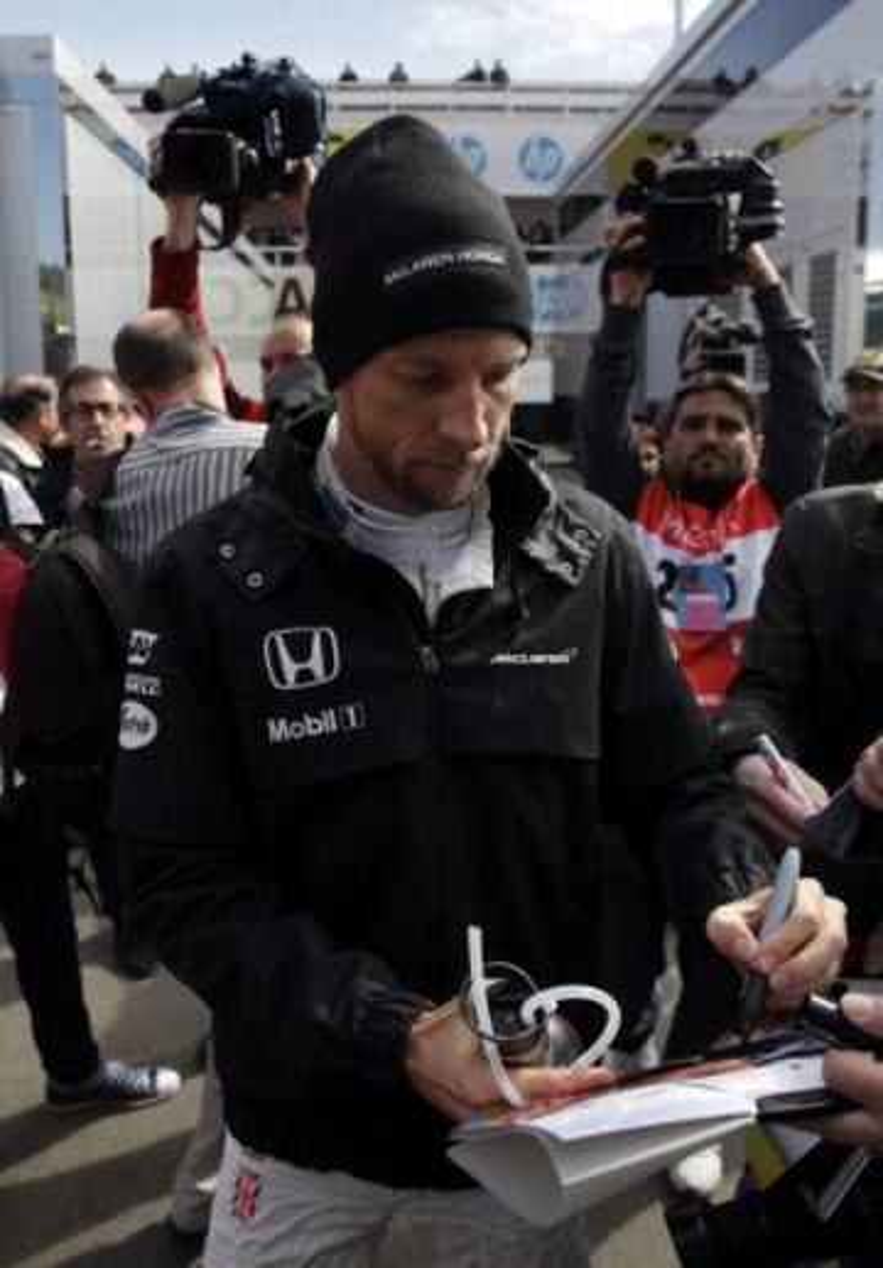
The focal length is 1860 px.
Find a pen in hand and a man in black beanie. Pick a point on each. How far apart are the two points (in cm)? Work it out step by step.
Pen in hand: pixel (766, 933), depth ≈ 131.4 cm
Man in black beanie: pixel (410, 744), depth ≈ 141.1 cm
Difference in the image plane ≈ 28.3 cm
Depth difference = 141.1 - 131.4 = 9.7 cm
Straight-line distance = √(difference in the image plane² + depth difference²) = √(28.3² + 9.7²) = 29.9 cm
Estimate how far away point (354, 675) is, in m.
1.42
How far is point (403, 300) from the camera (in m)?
1.36
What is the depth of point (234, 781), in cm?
143.2
